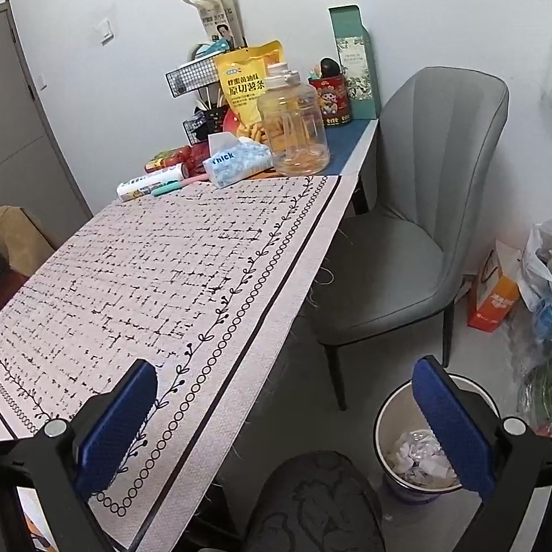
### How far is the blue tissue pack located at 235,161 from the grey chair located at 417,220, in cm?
roughly 56.3 centimetres

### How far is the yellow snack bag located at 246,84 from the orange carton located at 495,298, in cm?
roughly 99.9 centimetres

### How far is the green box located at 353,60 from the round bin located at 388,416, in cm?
roughly 89.2 centimetres

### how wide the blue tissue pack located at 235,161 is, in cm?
roughly 13.3 centimetres

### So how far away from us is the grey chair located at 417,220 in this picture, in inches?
roughly 36.0 inches

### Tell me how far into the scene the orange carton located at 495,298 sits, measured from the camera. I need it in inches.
roughly 36.7 inches

